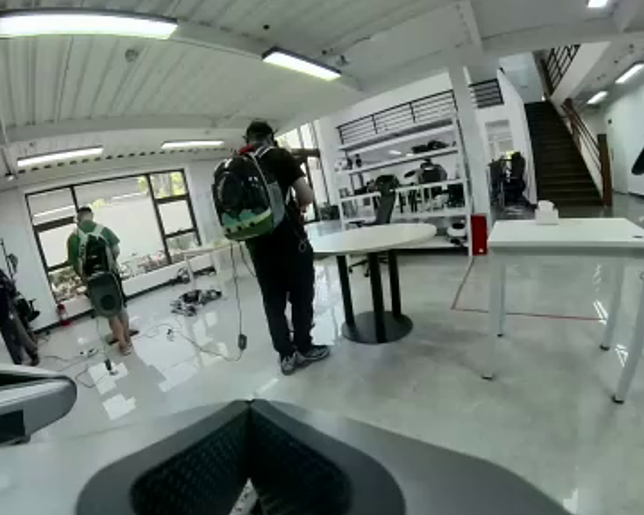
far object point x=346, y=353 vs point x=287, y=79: point x=287, y=79
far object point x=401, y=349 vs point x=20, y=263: point x=20, y=263
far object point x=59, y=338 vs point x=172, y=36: point x=59, y=338
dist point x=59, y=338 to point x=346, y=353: 13.4 feet
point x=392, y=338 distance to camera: 6.2 feet
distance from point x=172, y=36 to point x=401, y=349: 9.5 feet
